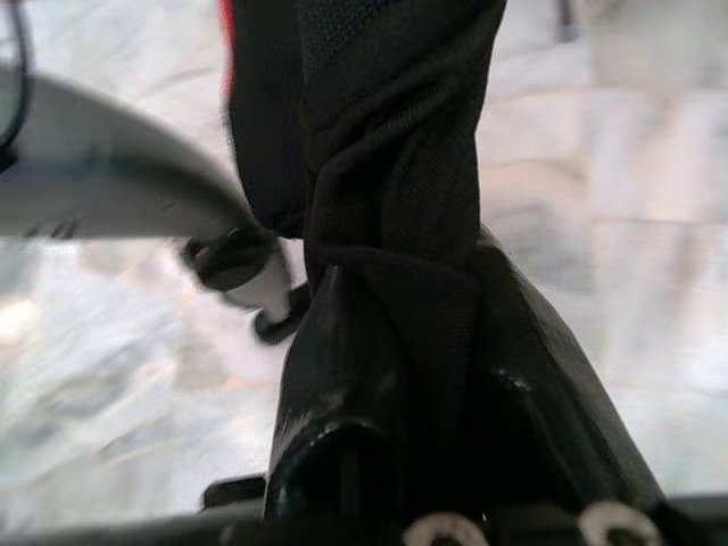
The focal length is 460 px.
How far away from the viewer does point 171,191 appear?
32.7 centimetres

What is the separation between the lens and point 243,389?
839 mm

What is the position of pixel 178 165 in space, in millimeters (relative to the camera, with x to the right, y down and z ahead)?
(-133, -72, 327)

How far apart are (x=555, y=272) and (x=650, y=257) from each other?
158 millimetres

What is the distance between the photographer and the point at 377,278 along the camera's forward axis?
6.4 cm

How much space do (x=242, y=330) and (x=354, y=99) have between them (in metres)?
0.869

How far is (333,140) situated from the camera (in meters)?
0.067

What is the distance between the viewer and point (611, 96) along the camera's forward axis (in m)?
0.884

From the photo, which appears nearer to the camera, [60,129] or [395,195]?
[395,195]

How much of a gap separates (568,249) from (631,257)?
0.342 ft

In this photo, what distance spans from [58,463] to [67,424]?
0.229 feet

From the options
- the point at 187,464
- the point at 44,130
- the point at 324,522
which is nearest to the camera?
the point at 324,522

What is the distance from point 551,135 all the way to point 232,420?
798 mm

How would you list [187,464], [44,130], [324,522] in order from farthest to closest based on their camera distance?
[187,464] > [44,130] > [324,522]

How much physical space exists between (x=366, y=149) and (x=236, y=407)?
0.845 m

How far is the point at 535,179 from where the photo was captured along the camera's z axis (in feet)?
2.828

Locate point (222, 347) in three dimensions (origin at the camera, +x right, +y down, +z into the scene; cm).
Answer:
(-27.3, 15.6, 88.1)

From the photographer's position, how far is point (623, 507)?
66 mm

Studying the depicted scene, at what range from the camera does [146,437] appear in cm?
85.4

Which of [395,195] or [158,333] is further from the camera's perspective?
[158,333]

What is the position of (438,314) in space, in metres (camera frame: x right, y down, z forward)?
(0.010, 0.006, 0.061)

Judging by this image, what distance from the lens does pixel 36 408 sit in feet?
3.046

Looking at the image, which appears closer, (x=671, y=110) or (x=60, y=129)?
(x=60, y=129)
